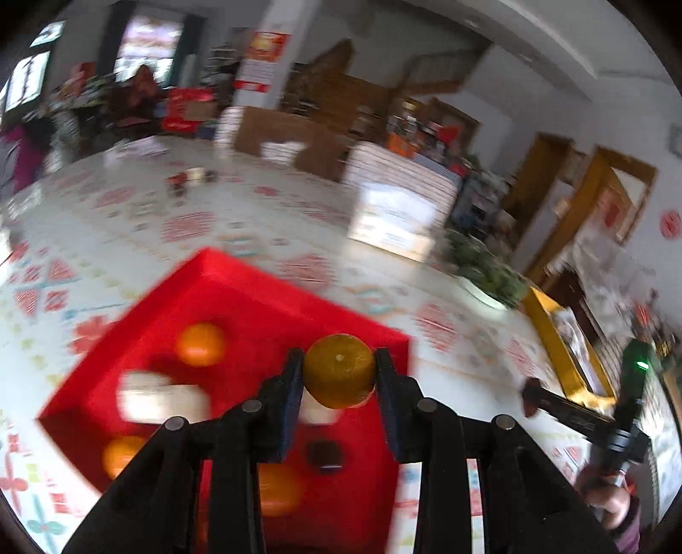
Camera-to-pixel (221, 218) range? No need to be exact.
Depth: 35 cm.
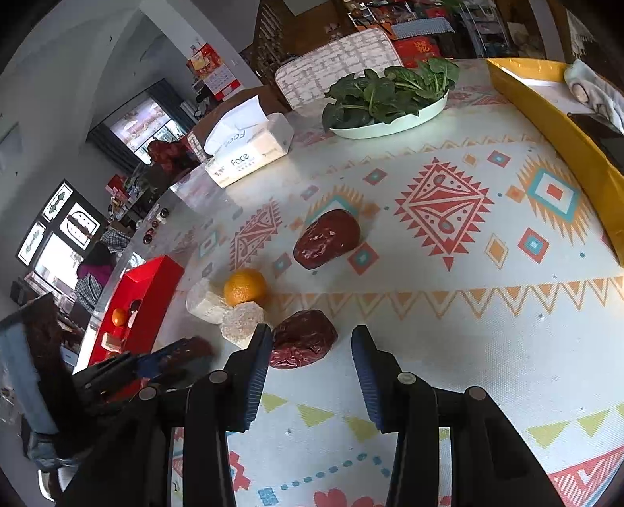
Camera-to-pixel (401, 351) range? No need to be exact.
Depth: 11 cm.
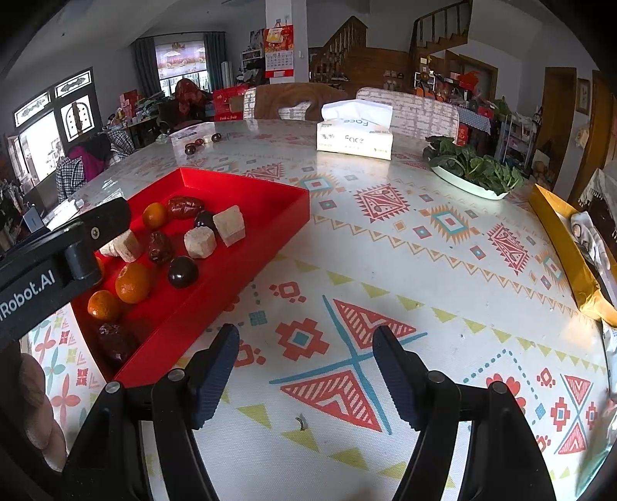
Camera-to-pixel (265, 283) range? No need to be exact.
Depth: 19 cm.
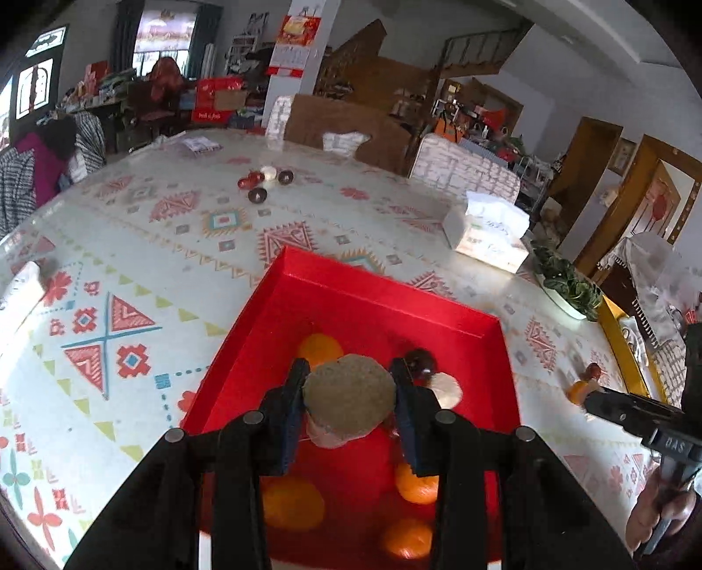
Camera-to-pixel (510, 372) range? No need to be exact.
Depth: 21 cm.
